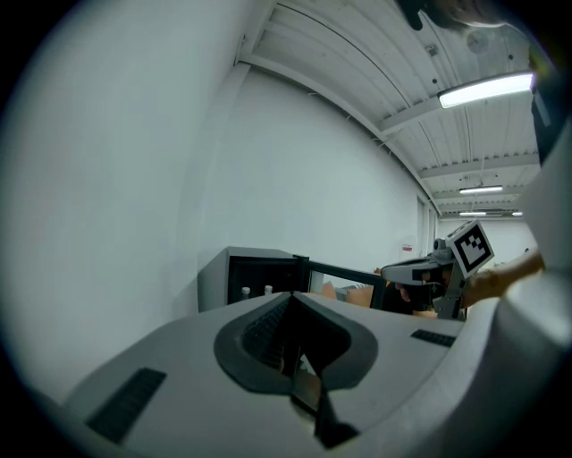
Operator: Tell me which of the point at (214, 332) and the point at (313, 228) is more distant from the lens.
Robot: The point at (313, 228).
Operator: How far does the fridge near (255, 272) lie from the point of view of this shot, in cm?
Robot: 64.4 cm.
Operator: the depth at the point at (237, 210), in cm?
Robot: 87.5 cm.
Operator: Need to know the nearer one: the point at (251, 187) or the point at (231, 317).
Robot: The point at (231, 317).
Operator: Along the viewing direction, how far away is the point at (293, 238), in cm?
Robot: 106.0 cm.
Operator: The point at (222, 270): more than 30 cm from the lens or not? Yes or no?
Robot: Yes.
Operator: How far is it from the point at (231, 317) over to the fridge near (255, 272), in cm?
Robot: 61.5 cm.
